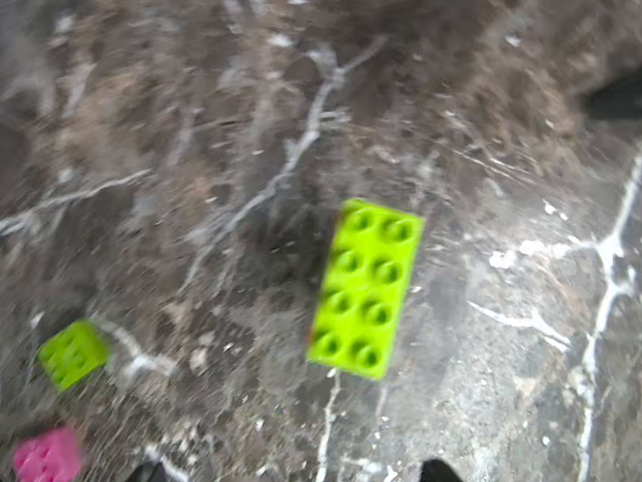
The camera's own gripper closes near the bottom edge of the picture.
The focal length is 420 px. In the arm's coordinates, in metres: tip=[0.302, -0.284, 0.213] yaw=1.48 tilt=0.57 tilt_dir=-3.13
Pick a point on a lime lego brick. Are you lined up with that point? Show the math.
Lime lego brick: pixel (376, 242)
Going straight down, the gripper lands at: (304, 346)
Gap right in the picture ≈ 0.032 m
Gap up in the picture ≈ 0.056 m
Picture right, in the arm's axes = (cos(yaw), sin(yaw)) = (cos(1.48), sin(1.48)) = (0.091, 0.996)
Picture up, in the arm's axes = (-sin(yaw), cos(yaw)) = (-0.996, 0.091)
Move = gap right × picture right + gap up × picture up = 0.032 × (0.091, 0.996) + 0.056 × (-0.996, 0.091) = (-0.053, 0.037) m
Target = tip + move = (0.302, -0.284) + (-0.053, 0.037) = (0.249, -0.247) m
Distance to move = √((-0.053)² + 0.037²) = 0.065 m
Lined up (within 0.02 m)? 0.065 ≥ 0.02, so no
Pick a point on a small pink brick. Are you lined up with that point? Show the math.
Small pink brick: pixel (47, 463)
Going straight down, the gripper lands at: (304, 346)
Gap right in the picture ≈ -0.170 m
Gap up in the picture ≈ -0.069 m
Picture right, in the arm's axes = (cos(yaw), sin(yaw)) = (cos(1.48), sin(1.48)) = (0.091, 0.996)
Picture up, in the arm's axes = (-sin(yaw), cos(yaw)) = (-0.996, 0.091)
Move = gap right × picture right + gap up × picture up = -0.170 × (0.091, 0.996) + (-0.069) × (-0.996, 0.091) = (0.053, -0.176) m
Target = tip + move = (0.302, -0.284) + (0.053, -0.176) = (0.355, -0.460) m
Distance to move = √(0.053² + (-0.176)²) = 0.184 m
Lined up (within 0.02 m)? 0.184 ≥ 0.02, so no
